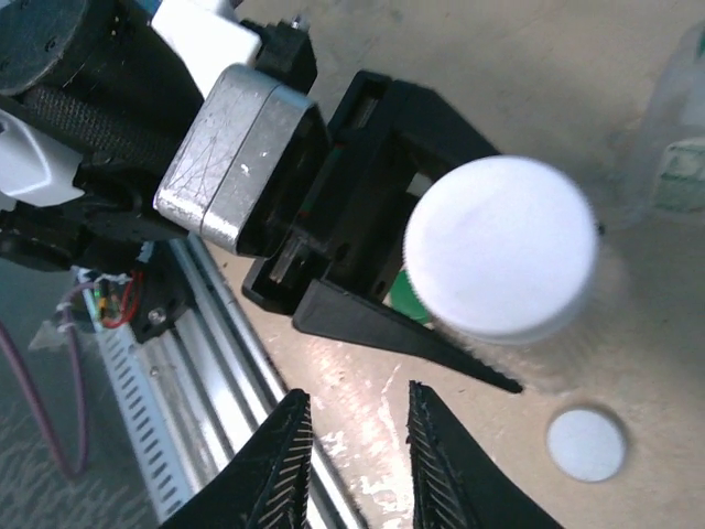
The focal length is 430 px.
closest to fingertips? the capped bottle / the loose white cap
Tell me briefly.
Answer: The closer one is the capped bottle.
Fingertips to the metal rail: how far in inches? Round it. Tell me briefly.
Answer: I'd put it at 12 inches.
